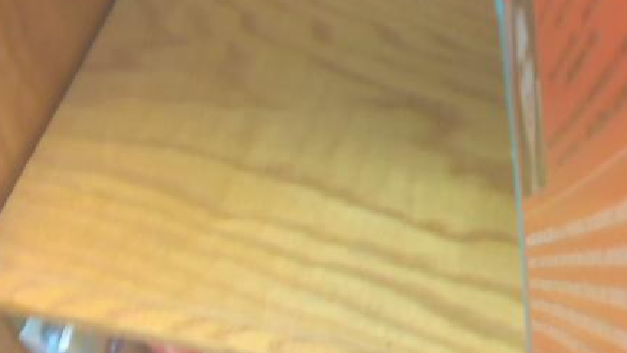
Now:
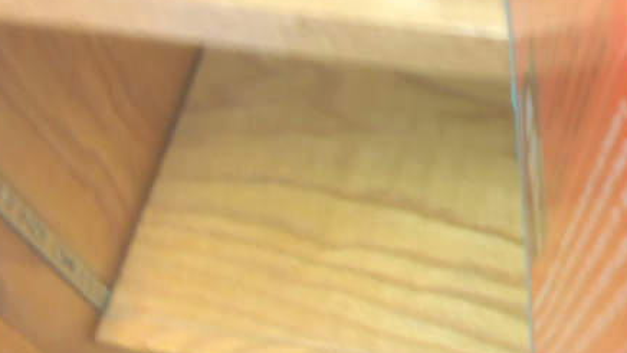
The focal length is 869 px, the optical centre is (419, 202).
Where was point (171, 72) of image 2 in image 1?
[73, 27]
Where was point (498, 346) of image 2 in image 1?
[387, 324]
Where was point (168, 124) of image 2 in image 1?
[64, 80]
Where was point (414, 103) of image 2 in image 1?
[324, 85]
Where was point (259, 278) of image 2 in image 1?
[145, 241]
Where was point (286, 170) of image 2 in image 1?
[185, 137]
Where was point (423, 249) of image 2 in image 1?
[320, 226]
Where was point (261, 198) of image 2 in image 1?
[155, 161]
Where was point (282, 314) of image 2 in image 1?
[166, 278]
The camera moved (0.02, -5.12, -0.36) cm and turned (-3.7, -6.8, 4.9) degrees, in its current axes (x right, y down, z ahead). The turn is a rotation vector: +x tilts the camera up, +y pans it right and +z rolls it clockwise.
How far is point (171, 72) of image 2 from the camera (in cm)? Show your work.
In image 1: (73, 27)
Lens distortion: small
With the camera's turn undone = (73, 27) rotated by (3.7, 6.8, -4.9) degrees = (168, 1)
Shift in y = 1 - 72 = -71 px
Pixels from centre = 1 - 202 = -201 px
Depth = (focal length * move down - pixels from centre * move ahead) / shift = (869 * (-5.12) - (-201) * (-0.36)) / (-71) = (-4449.28 - 72.36) / (-71) = -4521.64 / (-71) = 63.7 cm
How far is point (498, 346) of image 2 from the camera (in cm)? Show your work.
In image 1: (387, 324)
Lens distortion: small
With the camera's turn undone = (387, 324) rotated by (3.7, 6.8, -4.9) degrees = (498, 265)
Shift in y = 265 - 346 = -81 px
Pixels from centre = 265 - 202 = 63 px
Depth = (focal length * move down - pixels from centre * move ahead) / shift = (869 * (-5.12) - 63 * (-0.36)) / (-81) = (-4449.28 - (-22.68)) / (-81) = -4426.6 / (-81) = 54.6 cm
